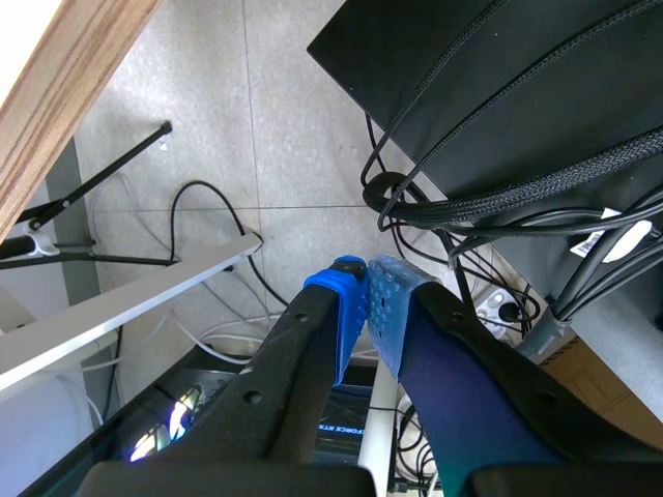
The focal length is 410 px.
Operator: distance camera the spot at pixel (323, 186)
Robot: The camera is 0.775 m from the spot at pixel (323, 186).
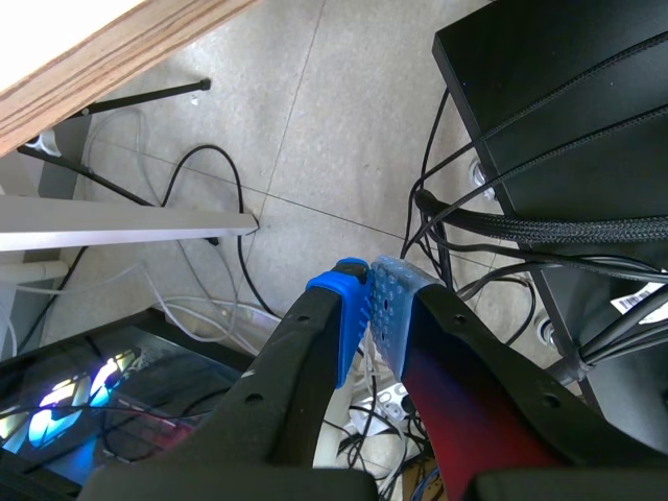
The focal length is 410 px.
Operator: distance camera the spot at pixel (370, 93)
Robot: The camera is 0.748 m from the spot at pixel (370, 93).
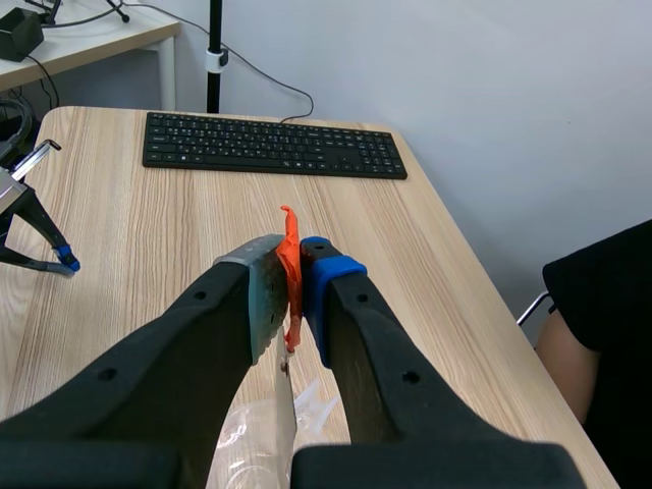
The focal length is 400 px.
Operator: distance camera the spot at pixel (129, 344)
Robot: The camera is 0.070 m from the spot at pixel (129, 344).
